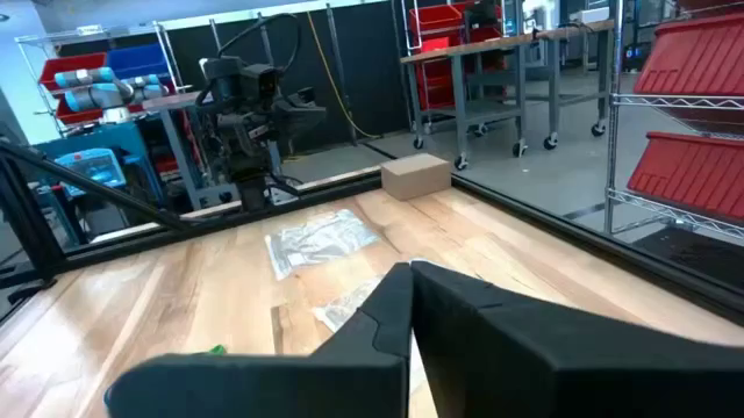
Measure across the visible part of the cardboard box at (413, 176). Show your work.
Physical span ≈ 13.0 cm
Opposite edges: (383, 184), (448, 167)
Span in the image = √((448 − 383)² + (184 − 167)²) = 67 px
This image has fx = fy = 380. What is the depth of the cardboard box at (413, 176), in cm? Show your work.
Distance = focal length × physical span / span in the image = 380 × 13.0 / 67 = 73.7 cm
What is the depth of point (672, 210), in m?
1.211
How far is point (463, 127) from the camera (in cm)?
335.3
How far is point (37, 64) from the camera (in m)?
3.700
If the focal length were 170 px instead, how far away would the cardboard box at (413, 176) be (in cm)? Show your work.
Distance = focal length × physical span / span in the image = 170 × 13.0 / 67 = 33.0 cm
